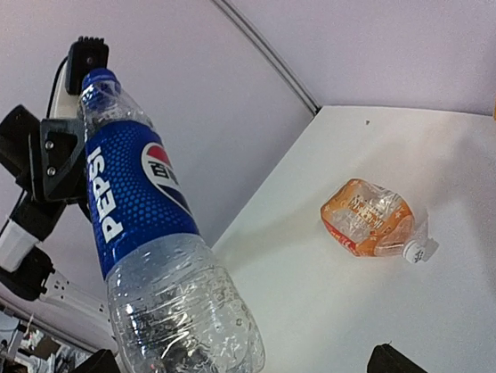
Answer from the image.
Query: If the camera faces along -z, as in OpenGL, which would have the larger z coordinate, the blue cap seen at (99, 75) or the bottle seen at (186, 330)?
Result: the bottle
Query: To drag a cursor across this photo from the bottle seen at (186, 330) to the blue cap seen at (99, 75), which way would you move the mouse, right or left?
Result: left
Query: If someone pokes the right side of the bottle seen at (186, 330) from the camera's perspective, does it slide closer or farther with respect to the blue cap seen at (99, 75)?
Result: closer
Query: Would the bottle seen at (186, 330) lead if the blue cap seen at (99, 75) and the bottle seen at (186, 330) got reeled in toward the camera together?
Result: yes
